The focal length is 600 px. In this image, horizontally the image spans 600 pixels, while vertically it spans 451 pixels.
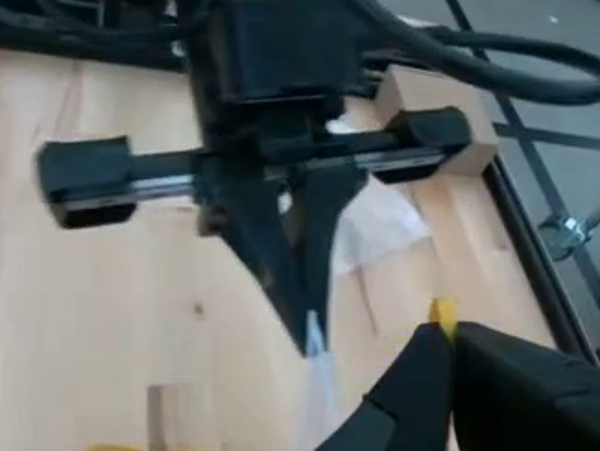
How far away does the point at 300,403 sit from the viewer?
0.430 metres

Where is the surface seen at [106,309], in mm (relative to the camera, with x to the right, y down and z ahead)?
(-133, 59, 439)

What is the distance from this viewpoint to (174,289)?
464 millimetres

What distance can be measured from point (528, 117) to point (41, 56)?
6.165 feet

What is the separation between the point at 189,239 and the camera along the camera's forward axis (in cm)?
49.5

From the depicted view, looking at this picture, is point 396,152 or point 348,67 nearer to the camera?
point 348,67

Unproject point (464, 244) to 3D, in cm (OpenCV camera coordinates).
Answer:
(16.3, 1.9, 57.6)

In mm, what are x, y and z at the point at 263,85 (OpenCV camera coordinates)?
(-12, -48, 214)

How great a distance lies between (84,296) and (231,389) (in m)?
0.122

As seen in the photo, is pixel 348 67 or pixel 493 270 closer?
pixel 348 67

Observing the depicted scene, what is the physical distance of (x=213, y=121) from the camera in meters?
0.251

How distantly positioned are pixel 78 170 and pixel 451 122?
15.7 cm

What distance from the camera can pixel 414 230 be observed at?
568 mm

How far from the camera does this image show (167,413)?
1.324 feet

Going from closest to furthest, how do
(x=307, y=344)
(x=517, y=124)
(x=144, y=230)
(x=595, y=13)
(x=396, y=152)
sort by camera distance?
1. (x=307, y=344)
2. (x=396, y=152)
3. (x=144, y=230)
4. (x=517, y=124)
5. (x=595, y=13)

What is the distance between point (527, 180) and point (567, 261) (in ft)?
1.054

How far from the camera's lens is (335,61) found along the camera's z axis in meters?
0.217

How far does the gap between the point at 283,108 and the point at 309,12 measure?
0.043 metres

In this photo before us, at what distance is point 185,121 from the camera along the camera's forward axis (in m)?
0.577

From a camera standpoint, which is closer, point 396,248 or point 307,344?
point 307,344

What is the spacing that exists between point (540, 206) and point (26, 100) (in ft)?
5.241

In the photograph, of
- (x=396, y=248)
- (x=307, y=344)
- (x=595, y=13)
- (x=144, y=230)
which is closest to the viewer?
(x=307, y=344)

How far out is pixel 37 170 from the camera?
0.227 metres
